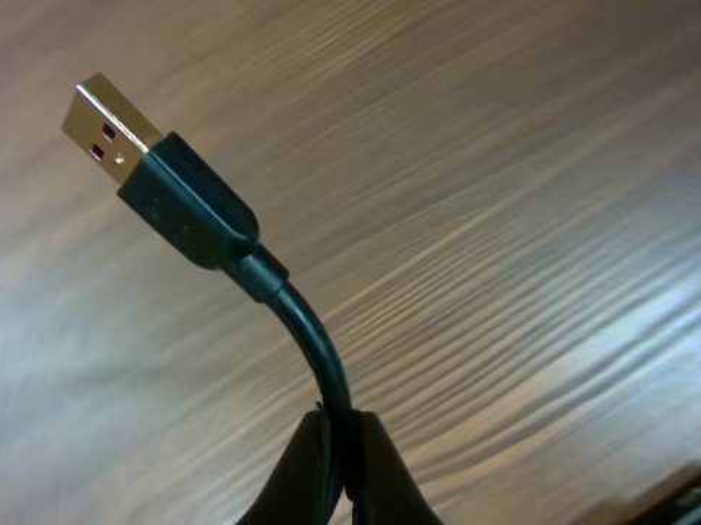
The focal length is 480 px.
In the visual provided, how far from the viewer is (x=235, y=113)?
0.282m

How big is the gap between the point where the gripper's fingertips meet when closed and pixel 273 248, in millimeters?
203

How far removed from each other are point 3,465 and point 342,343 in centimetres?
22.1

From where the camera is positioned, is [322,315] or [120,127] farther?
[322,315]

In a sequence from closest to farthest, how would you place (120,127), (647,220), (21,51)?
(120,127)
(21,51)
(647,220)

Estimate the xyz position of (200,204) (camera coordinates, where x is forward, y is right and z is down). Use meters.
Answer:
(0.079, -0.025, -0.010)

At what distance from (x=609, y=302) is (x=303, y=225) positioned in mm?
202

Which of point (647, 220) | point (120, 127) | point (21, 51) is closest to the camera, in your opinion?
point (120, 127)

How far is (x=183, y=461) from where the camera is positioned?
0.291 metres

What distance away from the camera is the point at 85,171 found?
27.8 centimetres

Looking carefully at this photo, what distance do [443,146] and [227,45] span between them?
143 mm

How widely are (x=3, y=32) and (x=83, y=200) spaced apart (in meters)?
0.107

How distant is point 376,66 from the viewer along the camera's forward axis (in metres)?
0.287

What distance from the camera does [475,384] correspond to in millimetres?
302

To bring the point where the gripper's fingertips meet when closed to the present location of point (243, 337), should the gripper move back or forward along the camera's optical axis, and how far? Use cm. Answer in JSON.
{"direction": "forward", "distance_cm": 19.5}

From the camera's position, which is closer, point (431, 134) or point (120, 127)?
point (120, 127)

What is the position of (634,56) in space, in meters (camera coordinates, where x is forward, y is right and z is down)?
(0.297, 0.178, -0.130)

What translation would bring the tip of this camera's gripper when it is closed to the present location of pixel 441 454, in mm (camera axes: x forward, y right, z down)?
(208, 60, 88)

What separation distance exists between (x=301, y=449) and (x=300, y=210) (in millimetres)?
224

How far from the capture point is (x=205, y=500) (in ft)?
0.963

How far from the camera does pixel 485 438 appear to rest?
0.304 metres

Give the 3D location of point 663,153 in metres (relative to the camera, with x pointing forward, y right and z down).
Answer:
(0.302, 0.200, -0.069)

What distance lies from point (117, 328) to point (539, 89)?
298 millimetres

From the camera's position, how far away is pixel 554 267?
0.988 ft

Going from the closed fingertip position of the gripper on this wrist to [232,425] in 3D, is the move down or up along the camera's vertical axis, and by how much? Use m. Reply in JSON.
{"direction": "down", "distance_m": 0.066}

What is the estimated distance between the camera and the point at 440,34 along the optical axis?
288 mm

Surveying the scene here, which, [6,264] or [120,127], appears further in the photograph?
[6,264]
